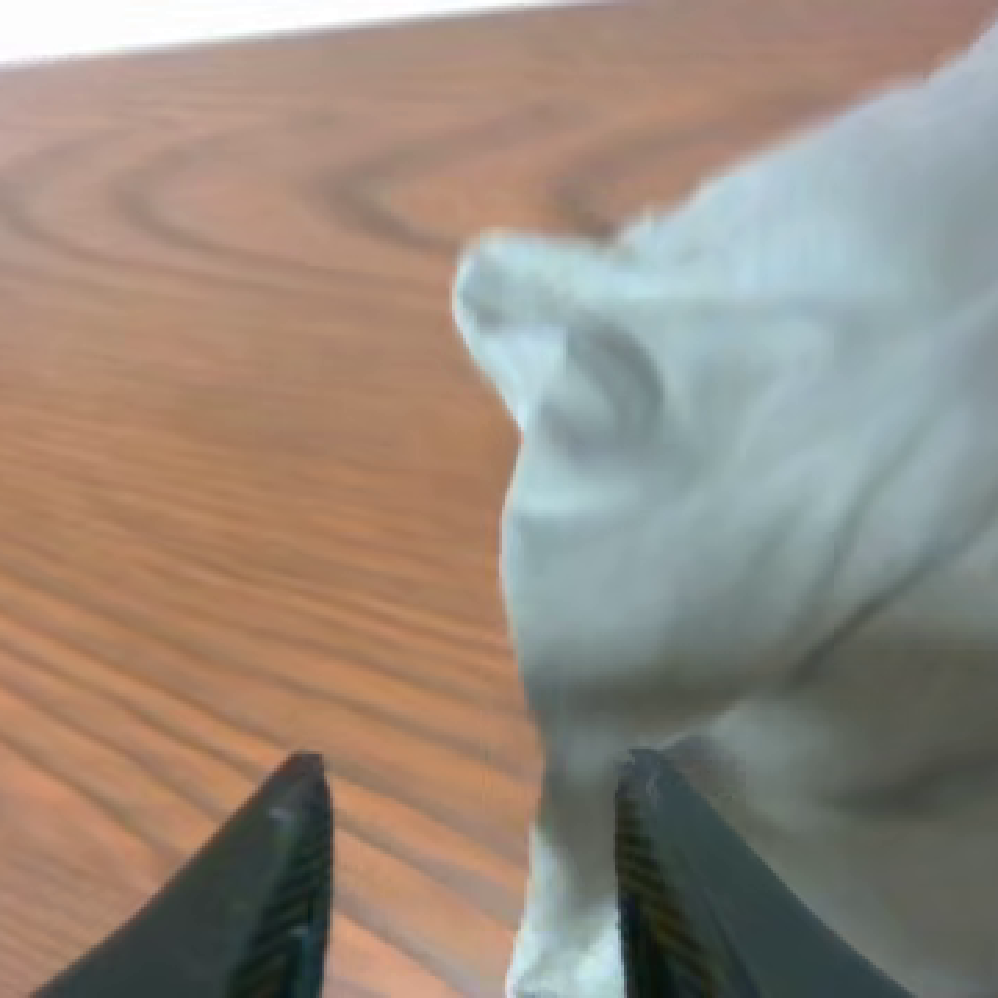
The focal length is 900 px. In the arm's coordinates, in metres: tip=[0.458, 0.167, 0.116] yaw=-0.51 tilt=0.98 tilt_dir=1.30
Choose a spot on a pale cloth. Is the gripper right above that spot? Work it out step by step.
Pale cloth: at (938, 392)
Where the gripper would land: (662, 917)
Offset right in the image ≈ 0.081 m
Offset up in the image ≈ 0.117 m
Image right, in the arm's axes = (cos(yaw), sin(yaw)) = (cos(-0.51), sin(-0.51)) = (0.873, -0.488)
Image up, in the arm's axes = (-sin(yaw), cos(yaw)) = (0.488, 0.873)
Move = offset right × image right + offset up × image up = 0.081 × (0.873, -0.488) + 0.117 × (0.488, 0.873) = (0.128, 0.063) m
New position = tip + move = (0.458, 0.167) + (0.128, 0.063) = (0.586, 0.230) m
Distance to move = √(0.128² + 0.063²) = 0.143 m
Lined up (within 0.02 m)? 0.143 ≥ 0.02, so no
